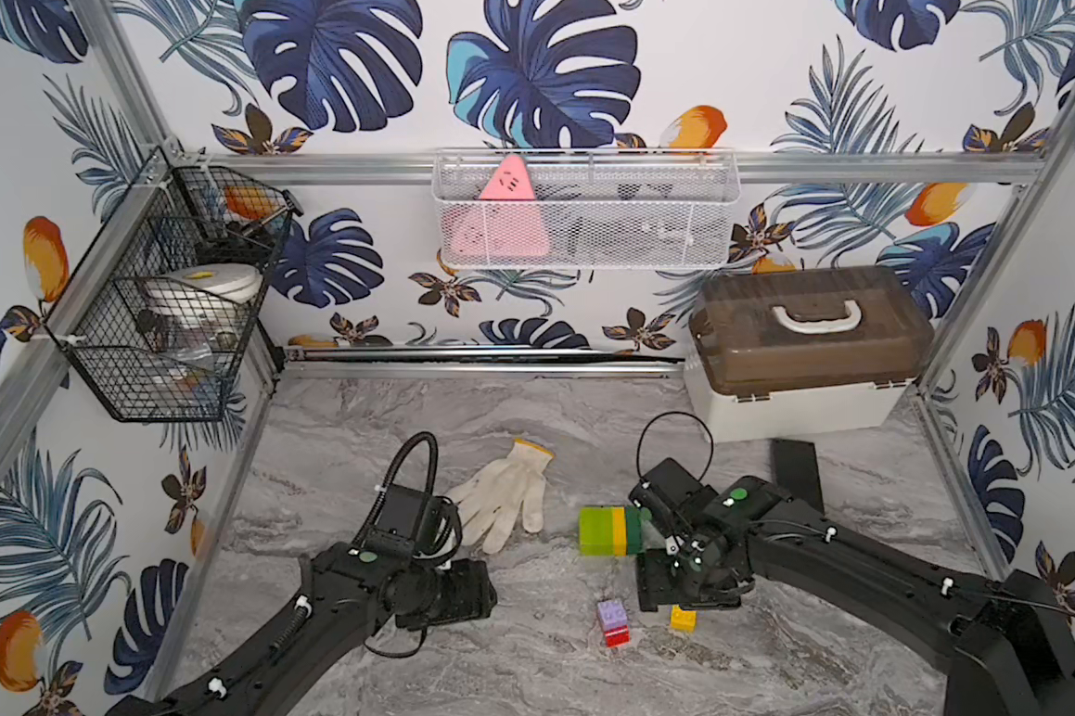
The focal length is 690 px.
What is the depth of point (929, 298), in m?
1.160
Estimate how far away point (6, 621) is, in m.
0.686
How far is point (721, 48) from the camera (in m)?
0.840
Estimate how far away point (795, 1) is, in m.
0.797
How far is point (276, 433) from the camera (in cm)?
116.1
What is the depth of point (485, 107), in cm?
89.9
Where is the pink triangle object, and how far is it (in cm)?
(506, 220), 88.5 cm
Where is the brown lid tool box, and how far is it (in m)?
(766, 331), 1.014 m
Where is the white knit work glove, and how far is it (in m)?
(487, 505), 1.053 m
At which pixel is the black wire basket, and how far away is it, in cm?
(162, 304), 81.8 cm
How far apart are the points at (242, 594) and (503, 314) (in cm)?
62.0
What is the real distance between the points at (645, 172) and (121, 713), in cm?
83.8
